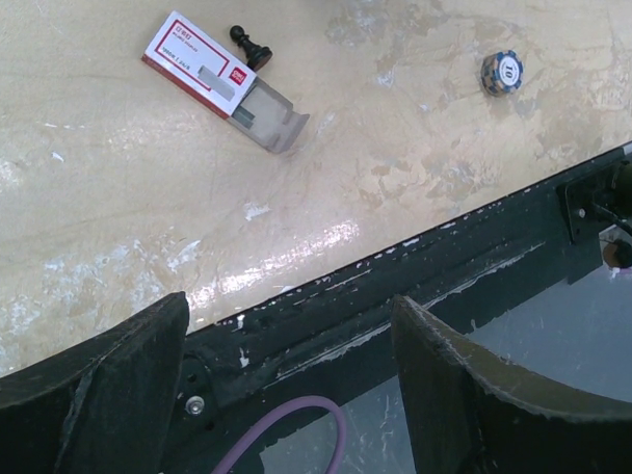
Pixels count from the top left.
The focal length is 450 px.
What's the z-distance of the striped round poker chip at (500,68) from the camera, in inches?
The striped round poker chip at (500,68) sits 16.5 inches from the camera.
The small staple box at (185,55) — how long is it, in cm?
From one end to the other, the small staple box at (185,55) is roughly 11.7 centimeters.
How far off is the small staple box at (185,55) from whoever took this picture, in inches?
In camera coordinates, the small staple box at (185,55) has a depth of 11.6 inches.
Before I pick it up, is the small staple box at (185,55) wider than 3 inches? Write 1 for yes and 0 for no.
0
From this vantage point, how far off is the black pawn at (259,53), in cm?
The range from the camera to the black pawn at (259,53) is 31.4 centimeters.
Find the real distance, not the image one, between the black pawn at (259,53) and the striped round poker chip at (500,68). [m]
Straight-line distance, the black pawn at (259,53) to the striped round poker chip at (500,68): 0.241 meters.
